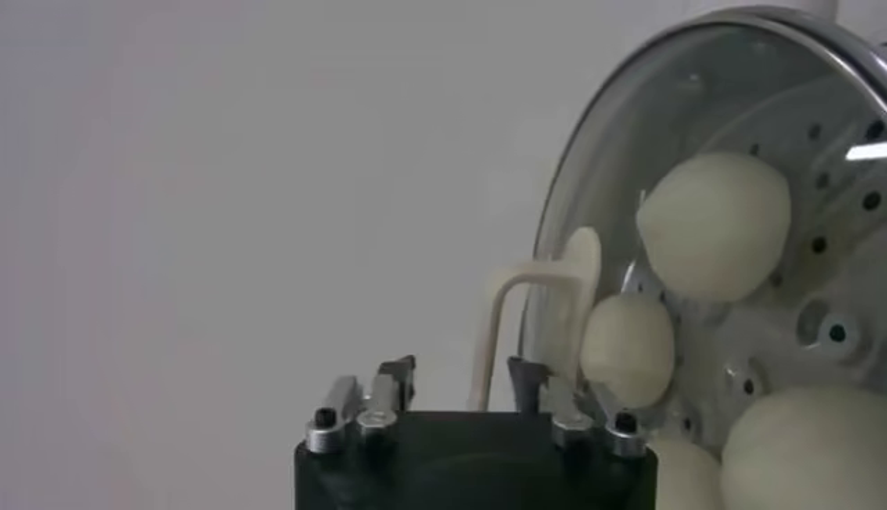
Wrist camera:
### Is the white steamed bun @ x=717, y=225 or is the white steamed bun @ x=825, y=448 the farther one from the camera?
The white steamed bun @ x=717, y=225 sits farther back.

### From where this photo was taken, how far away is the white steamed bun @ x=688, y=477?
Its depth is about 205 millimeters.

